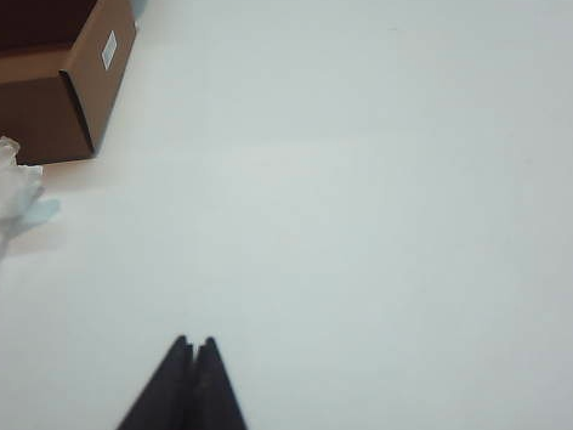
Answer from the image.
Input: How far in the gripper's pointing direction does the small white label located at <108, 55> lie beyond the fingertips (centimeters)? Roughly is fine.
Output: 31 centimeters
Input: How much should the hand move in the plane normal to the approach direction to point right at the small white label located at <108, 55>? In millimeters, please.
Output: Left: 100 millimeters; down: 73 millimeters
